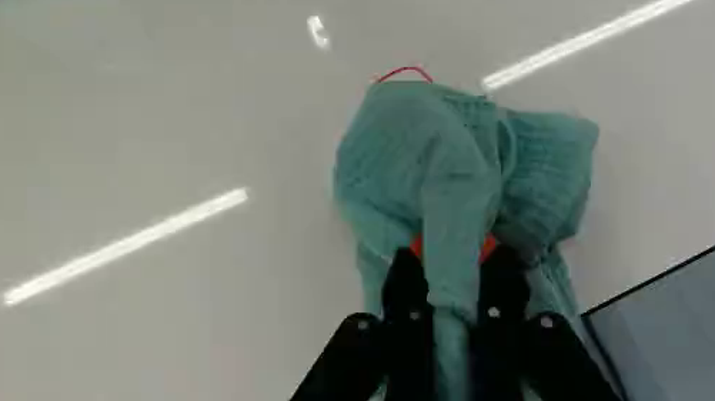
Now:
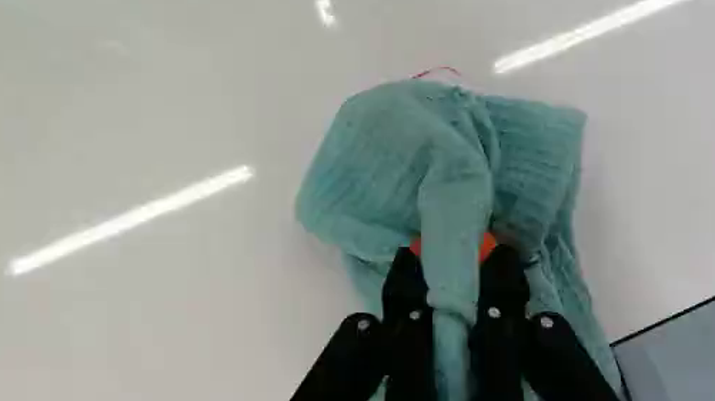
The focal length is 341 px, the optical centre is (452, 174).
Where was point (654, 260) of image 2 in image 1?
[610, 238]
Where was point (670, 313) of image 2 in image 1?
[627, 287]
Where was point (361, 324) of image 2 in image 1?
on the gripper
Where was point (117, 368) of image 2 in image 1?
[99, 365]
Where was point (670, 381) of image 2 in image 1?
[668, 386]
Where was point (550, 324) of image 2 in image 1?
on the gripper
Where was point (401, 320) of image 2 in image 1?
on the gripper
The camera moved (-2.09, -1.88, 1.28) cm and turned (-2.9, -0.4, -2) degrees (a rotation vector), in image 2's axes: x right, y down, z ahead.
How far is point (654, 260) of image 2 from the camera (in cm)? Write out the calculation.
In image 1: (610, 238)
Lens distortion: small
Corrected for the turn = (610, 238) rotated by (2.9, 0.4, 2) degrees = (610, 226)
Disparity in x = 610 - 654 = -44 px
Pixels from centre = 610 - 452 = 158 px
Depth = (focal length * move right - pixels from centre * move ahead) / disparity = (341 * (-2.09) - 158 * 1.28) / (-44) = (-712.69 - 202.24) / (-44) = -914.93 / (-44) = 20.8 cm
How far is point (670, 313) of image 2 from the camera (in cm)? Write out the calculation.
In image 1: (627, 287)
Lens distortion: small
Corrected for the turn = (627, 287) rotated by (2.9, 0.4, 2) degrees = (624, 274)
Disparity in x = 624 - 670 = -46 px
Pixels from centre = 624 - 452 = 172 px
Depth = (focal length * move right - pixels from centre * move ahead) / disparity = (341 * (-2.09) - 172 * 1.28) / (-46) = (-712.69 - 220.16) / (-46) = -932.85 / (-46) = 20.3 cm
